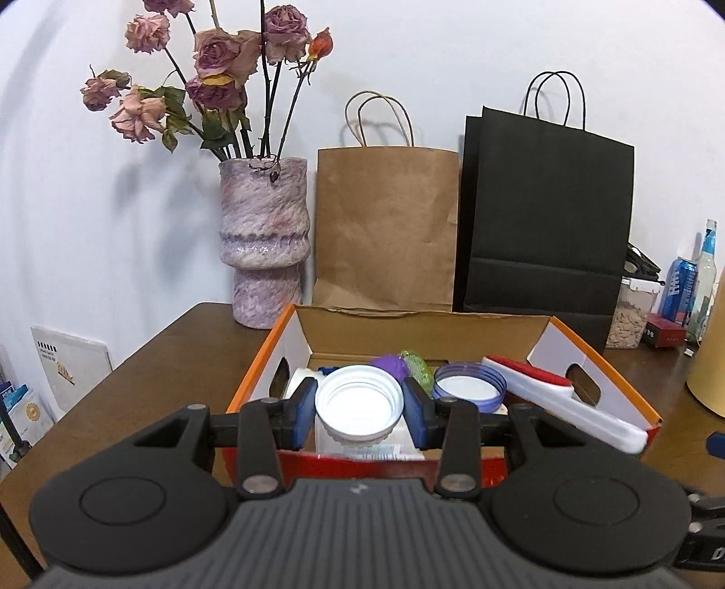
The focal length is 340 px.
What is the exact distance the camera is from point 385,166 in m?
0.436

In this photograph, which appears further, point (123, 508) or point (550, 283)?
point (550, 283)

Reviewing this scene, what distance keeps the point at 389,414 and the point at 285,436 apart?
4.5 cm

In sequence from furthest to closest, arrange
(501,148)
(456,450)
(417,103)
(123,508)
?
(417,103)
(501,148)
(456,450)
(123,508)

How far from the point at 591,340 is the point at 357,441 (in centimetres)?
46.2

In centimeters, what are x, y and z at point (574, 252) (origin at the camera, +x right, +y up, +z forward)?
(29.3, 6.8, 39.2)

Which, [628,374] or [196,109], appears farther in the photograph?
[196,109]

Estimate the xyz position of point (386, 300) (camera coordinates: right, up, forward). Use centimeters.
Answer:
(3.7, 0.2, 46.9)

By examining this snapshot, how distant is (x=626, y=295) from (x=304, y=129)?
22.44 inches

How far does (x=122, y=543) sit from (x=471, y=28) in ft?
2.072

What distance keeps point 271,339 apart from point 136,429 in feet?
0.535

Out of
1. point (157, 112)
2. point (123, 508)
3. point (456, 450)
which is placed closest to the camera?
point (123, 508)

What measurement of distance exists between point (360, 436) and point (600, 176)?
18.09 inches

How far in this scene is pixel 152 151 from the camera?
50.1cm

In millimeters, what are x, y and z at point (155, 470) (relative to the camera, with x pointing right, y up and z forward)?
(-43, -36, 56)

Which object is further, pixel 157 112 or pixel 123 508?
pixel 157 112

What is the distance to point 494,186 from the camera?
1.254 ft

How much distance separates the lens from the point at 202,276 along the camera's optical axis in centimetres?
57.7

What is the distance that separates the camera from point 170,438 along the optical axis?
0.263ft

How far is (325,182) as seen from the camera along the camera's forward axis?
18.47 inches

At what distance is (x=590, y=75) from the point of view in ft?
1.258

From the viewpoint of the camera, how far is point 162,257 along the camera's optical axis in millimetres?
572

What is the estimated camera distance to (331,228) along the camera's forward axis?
1.570 feet
